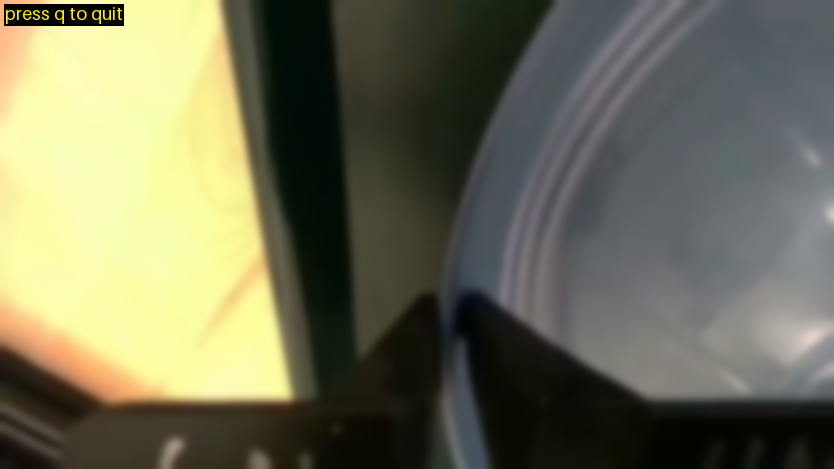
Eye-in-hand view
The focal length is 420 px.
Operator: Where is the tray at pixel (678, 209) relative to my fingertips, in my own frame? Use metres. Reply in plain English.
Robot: 0.071 meters right, 0.019 meters up and 0.030 meters forward in the gripper frame.
